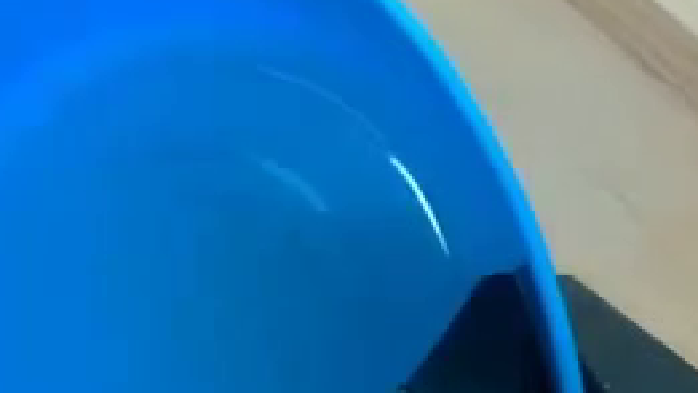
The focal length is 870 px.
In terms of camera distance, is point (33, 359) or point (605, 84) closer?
point (33, 359)

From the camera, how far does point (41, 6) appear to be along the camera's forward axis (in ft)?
0.434

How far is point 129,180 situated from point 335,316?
0.130ft

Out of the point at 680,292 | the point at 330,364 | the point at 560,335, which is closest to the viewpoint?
the point at 560,335

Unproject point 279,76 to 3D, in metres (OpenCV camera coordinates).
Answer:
(-0.010, -0.018, 0.133)

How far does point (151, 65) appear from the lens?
0.456ft

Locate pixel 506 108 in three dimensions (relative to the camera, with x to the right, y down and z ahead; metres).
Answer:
(0.033, -0.019, 0.180)

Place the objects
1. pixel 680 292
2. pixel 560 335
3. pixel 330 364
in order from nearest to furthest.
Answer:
1. pixel 560 335
2. pixel 330 364
3. pixel 680 292

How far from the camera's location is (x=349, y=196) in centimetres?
13.3

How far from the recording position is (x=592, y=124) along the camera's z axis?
0.172m

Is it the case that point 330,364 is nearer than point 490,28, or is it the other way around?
point 330,364

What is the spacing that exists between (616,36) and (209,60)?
0.276 ft

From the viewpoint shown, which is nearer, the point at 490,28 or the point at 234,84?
the point at 234,84

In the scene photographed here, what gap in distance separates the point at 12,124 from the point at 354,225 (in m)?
0.058

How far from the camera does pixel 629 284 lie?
167 mm

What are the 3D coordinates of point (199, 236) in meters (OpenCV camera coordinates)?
(-0.023, 0.006, 0.141)

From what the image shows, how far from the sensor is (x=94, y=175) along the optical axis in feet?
0.477

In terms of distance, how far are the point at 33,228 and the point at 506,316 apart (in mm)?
89

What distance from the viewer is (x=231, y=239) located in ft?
0.458

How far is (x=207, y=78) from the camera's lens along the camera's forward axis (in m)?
0.137

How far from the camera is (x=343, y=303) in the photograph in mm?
134

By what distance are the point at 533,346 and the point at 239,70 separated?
7.0 cm

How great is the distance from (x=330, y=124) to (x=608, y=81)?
0.069m
